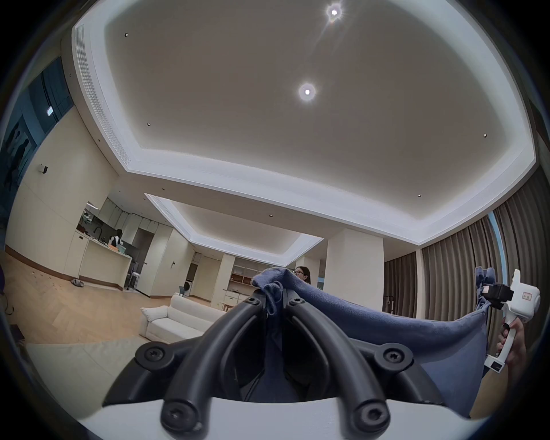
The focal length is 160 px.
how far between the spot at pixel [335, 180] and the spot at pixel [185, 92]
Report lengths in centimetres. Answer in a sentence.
The actual distance between the spot at pixel [335, 180] and the spot at pixel [185, 92] is close to 209.8 cm.
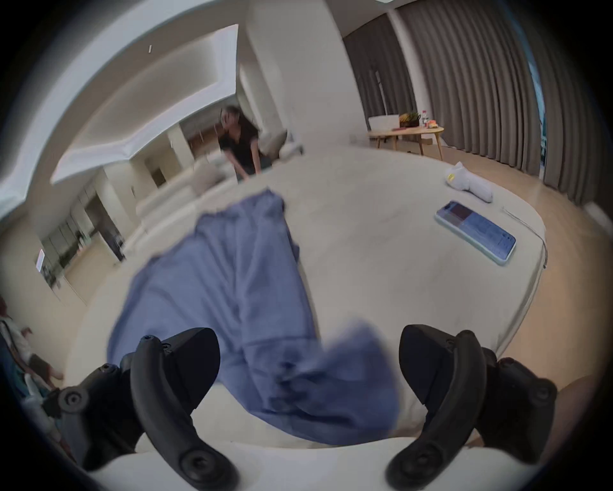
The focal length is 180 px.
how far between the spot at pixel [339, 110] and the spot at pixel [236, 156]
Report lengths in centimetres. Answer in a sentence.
The actual distance between the spot at pixel [339, 110] and the spot at pixel [236, 156] is close to 118.6 cm.
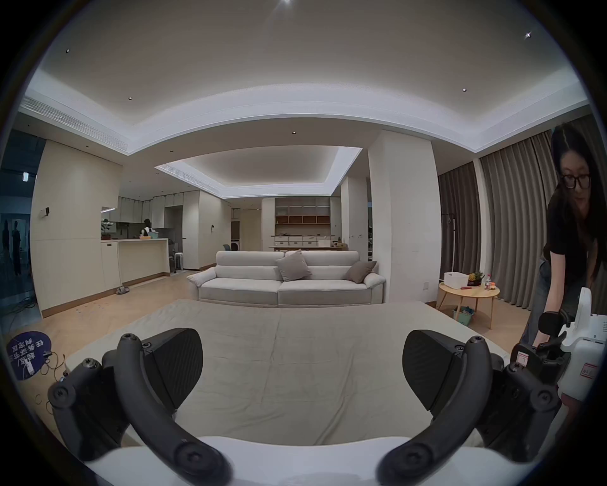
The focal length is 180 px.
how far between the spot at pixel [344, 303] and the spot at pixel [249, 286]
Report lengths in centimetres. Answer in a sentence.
The actual distance between the spot at pixel [344, 303] and the spot at pixel [249, 286] is close to 124.8 cm.
